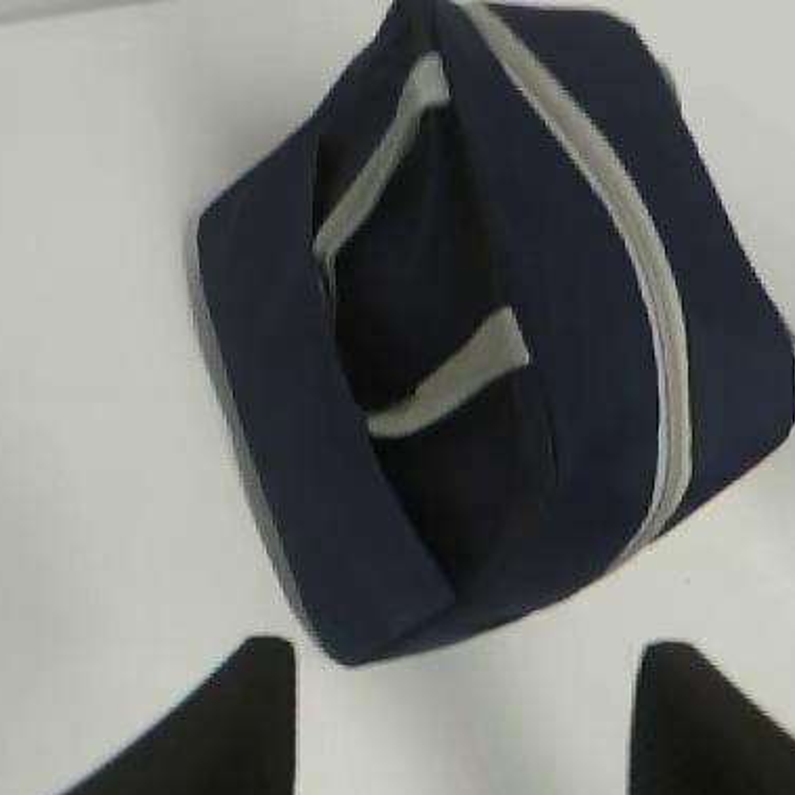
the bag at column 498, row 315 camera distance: 33.0 centimetres
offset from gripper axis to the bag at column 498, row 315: 1.0 centimetres right, then 0.0 centimetres up
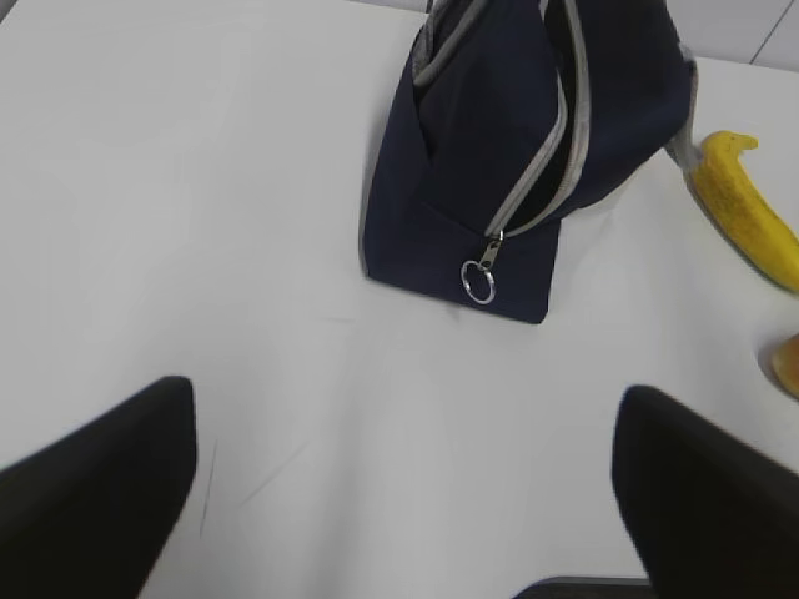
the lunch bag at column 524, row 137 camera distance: 32.7 centimetres
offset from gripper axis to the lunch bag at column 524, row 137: 6.3 centimetres right, then 2.5 centimetres up
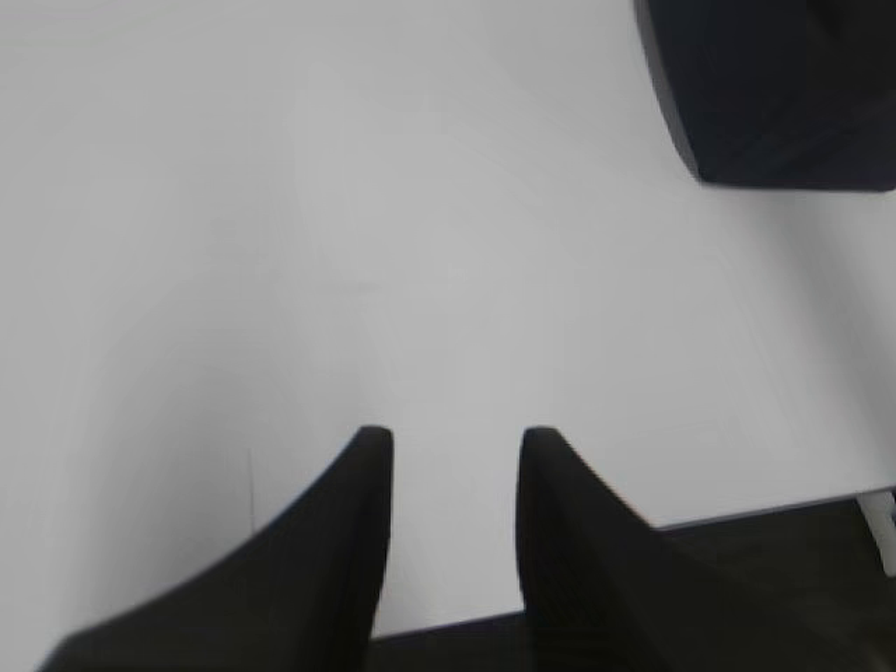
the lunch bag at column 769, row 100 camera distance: 38.5 centimetres
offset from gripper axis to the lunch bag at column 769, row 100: 17.4 centimetres right, then 4.5 centimetres up
